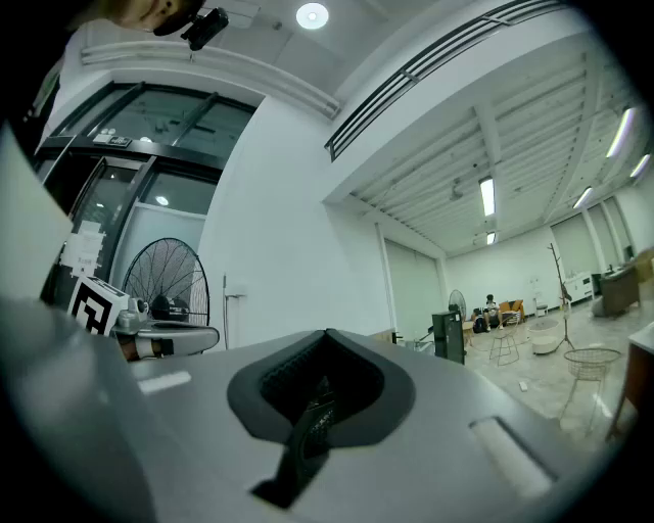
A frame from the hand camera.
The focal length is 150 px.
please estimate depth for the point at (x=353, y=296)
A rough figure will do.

179 cm

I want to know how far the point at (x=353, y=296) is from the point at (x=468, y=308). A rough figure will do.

511 cm

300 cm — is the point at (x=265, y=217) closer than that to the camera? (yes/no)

yes

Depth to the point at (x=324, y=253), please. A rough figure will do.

173 cm

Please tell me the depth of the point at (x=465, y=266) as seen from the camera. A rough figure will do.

435 cm

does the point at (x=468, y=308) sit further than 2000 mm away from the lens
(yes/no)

yes

